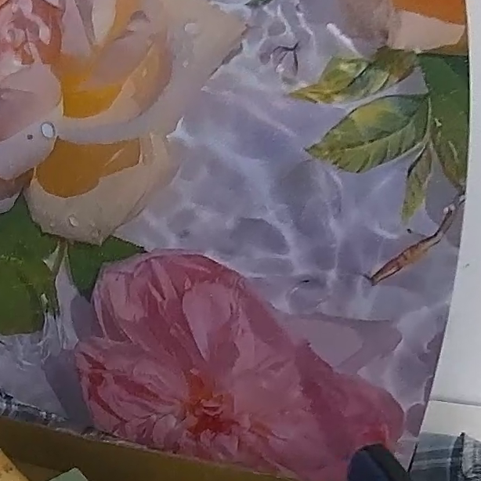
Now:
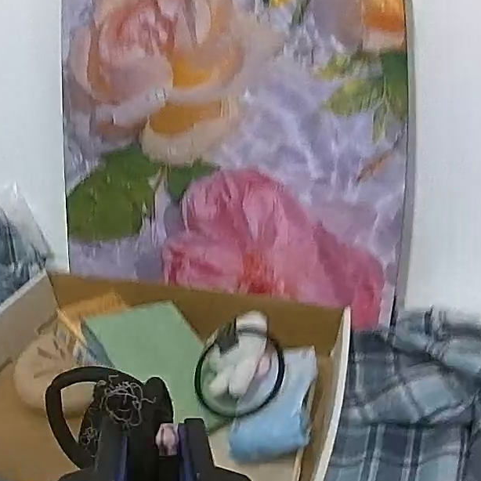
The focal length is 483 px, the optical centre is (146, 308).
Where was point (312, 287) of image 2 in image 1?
[292, 429]
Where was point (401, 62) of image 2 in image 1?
[459, 73]
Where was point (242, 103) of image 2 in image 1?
[174, 144]
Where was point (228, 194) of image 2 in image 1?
[159, 290]
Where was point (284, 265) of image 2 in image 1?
[250, 398]
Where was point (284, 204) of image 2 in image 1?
[249, 312]
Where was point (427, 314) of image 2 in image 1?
[457, 448]
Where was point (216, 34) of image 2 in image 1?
[125, 25]
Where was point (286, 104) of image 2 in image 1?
[249, 147]
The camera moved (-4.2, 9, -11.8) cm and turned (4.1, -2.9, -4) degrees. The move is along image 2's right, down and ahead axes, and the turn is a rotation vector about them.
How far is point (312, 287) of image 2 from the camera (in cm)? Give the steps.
In image 1: (292, 429)
Lens distortion: too large to triangulate
Depth ≈ 32.1 cm
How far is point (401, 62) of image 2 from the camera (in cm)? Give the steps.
In image 1: (459, 73)
Lens distortion: too large to triangulate
Depth ≈ 24.0 cm
